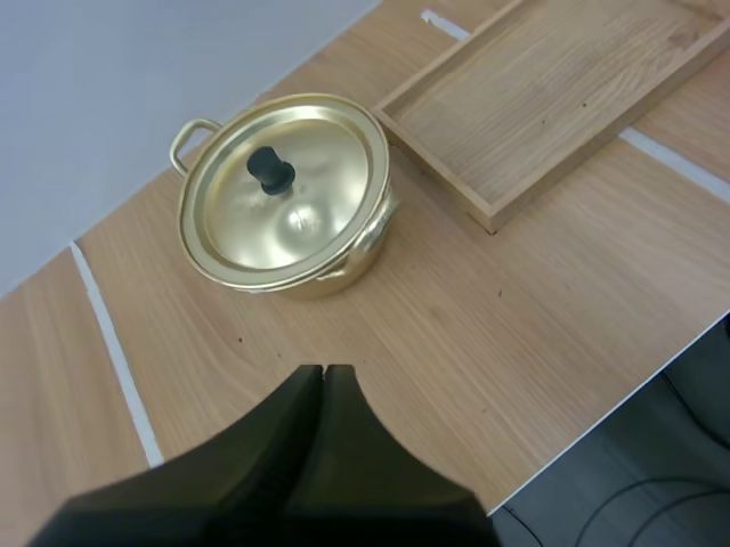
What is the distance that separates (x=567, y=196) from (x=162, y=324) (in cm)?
31.7

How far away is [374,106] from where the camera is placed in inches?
13.73

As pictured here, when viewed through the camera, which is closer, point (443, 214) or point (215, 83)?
point (443, 214)

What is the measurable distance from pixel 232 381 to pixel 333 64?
28.1 cm

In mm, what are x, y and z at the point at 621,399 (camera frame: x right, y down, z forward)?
(146, 76, 259)

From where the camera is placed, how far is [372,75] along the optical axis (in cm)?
37.5

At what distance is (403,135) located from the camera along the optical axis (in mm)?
330

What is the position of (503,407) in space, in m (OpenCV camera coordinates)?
(0.081, 0.085, 0.272)

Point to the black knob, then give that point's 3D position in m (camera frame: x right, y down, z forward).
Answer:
(273, 169), at (-0.061, -0.062, 0.269)

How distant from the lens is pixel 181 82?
42.7 centimetres

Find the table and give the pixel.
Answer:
(456, 331)

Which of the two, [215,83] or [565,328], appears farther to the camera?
[215,83]

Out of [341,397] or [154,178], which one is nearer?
[341,397]

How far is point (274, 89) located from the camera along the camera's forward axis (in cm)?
39.7

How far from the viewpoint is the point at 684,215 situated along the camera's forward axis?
0.931 feet

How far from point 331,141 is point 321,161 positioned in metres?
0.015

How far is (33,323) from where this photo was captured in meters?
0.376

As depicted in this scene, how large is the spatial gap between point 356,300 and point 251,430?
23.2 centimetres

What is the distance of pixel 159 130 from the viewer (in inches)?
16.28
